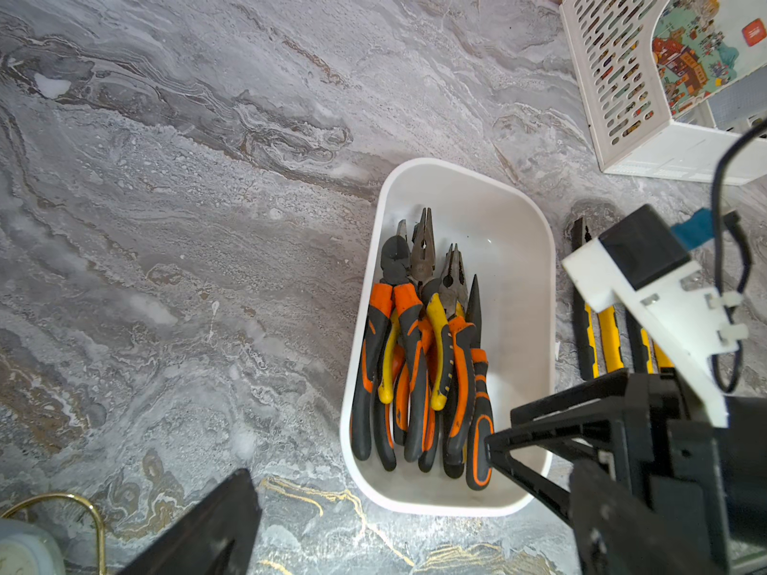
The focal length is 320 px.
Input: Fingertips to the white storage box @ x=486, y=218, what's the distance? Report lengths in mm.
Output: Around 254 mm.
